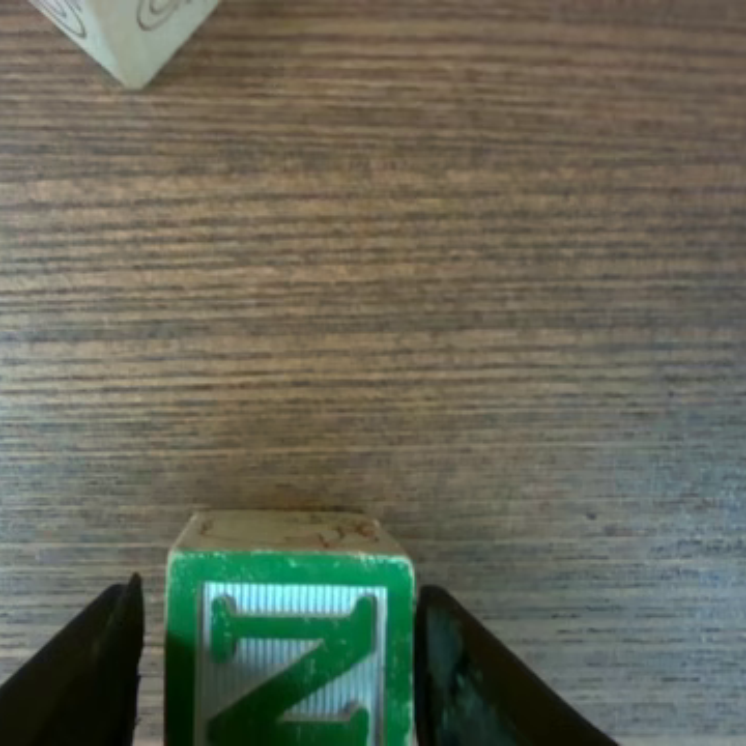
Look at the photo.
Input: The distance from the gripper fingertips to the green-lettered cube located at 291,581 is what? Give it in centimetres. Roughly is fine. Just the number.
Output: 2
